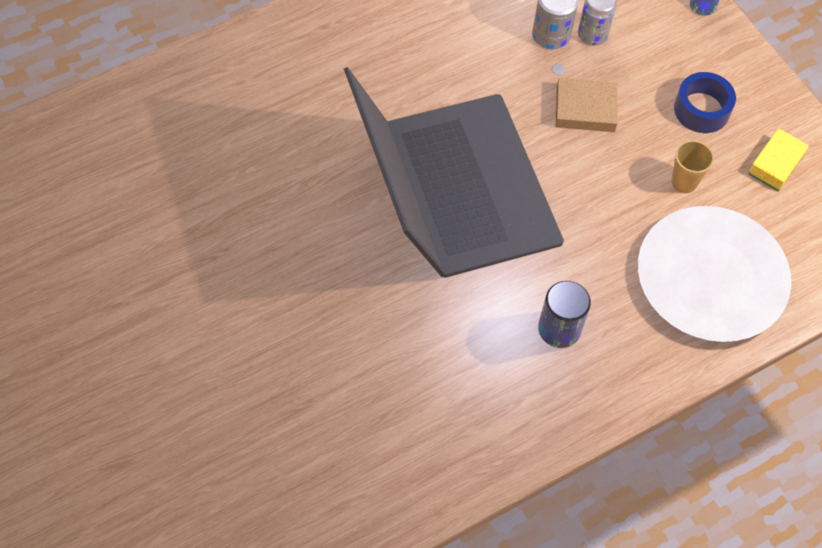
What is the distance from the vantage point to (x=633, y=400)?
2.174 m

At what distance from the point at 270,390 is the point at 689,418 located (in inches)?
49.06

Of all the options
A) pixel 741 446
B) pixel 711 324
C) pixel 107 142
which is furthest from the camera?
pixel 741 446

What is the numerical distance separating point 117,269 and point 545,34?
2.946 feet

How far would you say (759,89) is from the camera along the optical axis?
2480 mm

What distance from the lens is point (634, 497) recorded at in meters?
2.946

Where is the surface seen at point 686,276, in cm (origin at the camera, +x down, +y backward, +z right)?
(0.5, -228.2, 47.5)

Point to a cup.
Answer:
(691, 165)

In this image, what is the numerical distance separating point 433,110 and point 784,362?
1203mm

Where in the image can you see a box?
(586, 105)

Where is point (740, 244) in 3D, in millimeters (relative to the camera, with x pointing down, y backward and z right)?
(-52, -2313, 576)

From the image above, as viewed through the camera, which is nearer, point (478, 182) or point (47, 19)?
point (478, 182)

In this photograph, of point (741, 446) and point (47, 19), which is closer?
point (741, 446)

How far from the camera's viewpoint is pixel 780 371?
3103 mm

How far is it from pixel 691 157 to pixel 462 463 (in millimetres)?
701

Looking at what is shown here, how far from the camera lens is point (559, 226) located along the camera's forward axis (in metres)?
2.325

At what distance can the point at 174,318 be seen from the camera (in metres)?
2.216

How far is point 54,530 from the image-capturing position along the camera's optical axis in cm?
203.9

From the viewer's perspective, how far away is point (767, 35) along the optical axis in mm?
3572
